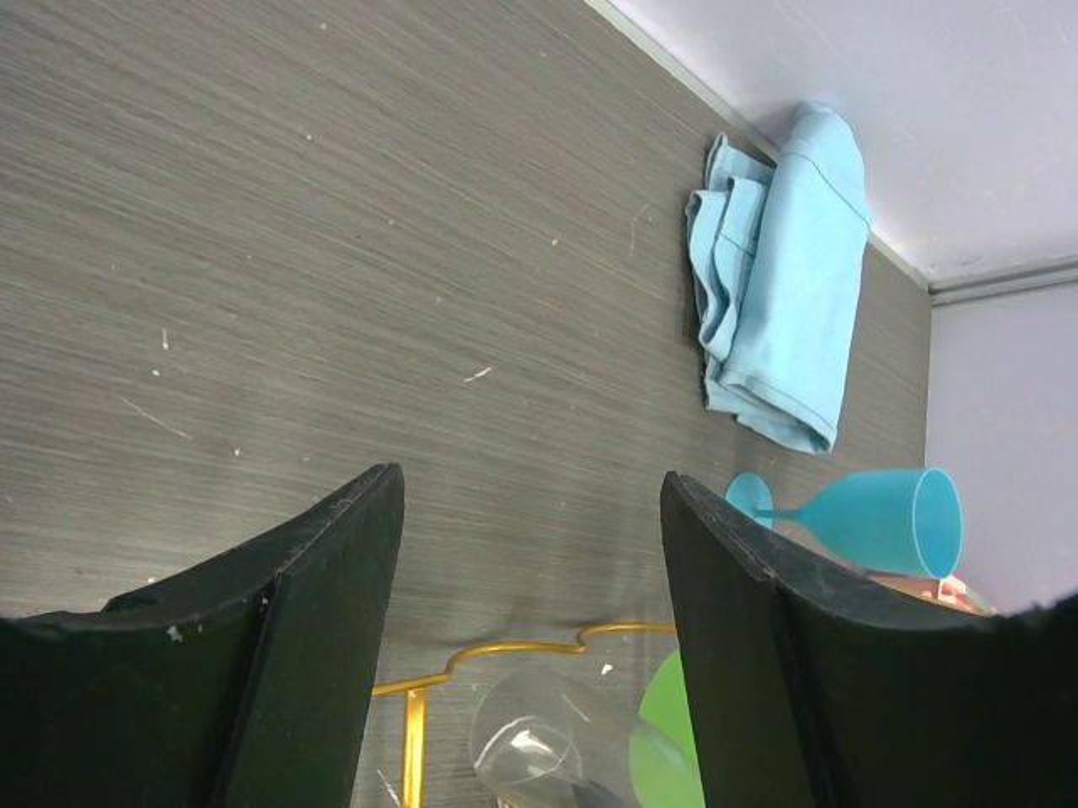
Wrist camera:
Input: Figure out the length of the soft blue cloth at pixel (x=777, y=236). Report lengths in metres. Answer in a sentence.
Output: I'd guess 0.273 m.
